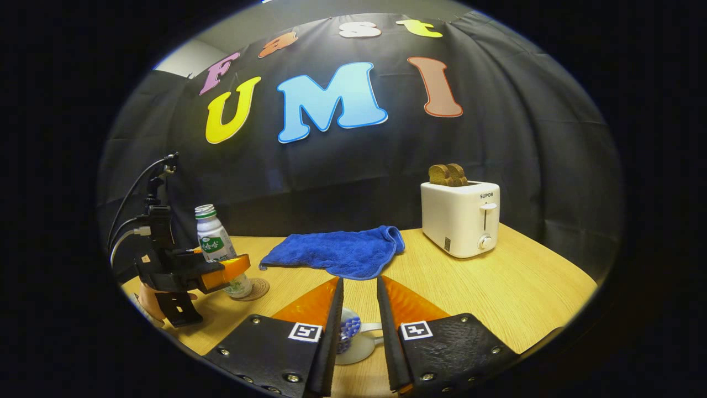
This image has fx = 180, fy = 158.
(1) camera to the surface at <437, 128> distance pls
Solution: 49 centimeters
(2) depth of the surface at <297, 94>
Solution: 50 centimeters
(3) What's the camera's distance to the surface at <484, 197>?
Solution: 26 centimeters
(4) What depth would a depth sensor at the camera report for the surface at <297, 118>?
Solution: 52 centimeters
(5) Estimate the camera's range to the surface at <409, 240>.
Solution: 48 centimeters
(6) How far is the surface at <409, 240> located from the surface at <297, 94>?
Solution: 67 centimeters
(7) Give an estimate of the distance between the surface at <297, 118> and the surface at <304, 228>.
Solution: 44 centimeters
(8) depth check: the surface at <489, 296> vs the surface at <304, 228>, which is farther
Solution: the surface at <304, 228>
